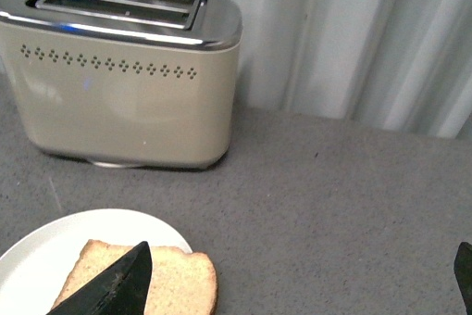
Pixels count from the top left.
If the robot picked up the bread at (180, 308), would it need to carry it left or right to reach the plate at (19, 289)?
left
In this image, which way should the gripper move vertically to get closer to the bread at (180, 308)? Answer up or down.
down
